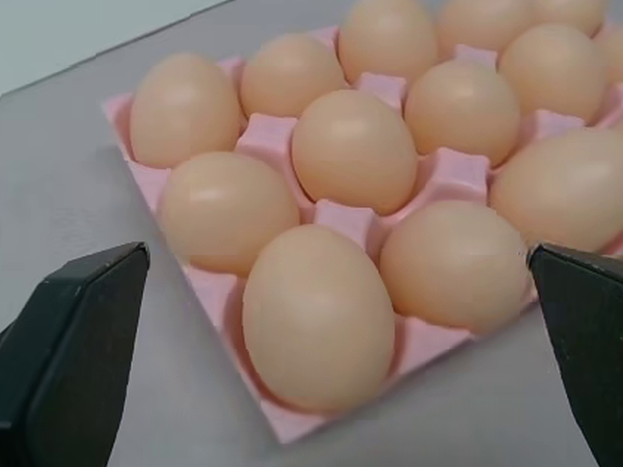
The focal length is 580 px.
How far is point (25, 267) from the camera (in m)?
0.193
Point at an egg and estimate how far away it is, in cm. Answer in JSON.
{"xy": [318, 320], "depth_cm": 13.6}
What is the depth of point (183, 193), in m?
0.162
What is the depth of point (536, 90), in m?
0.208
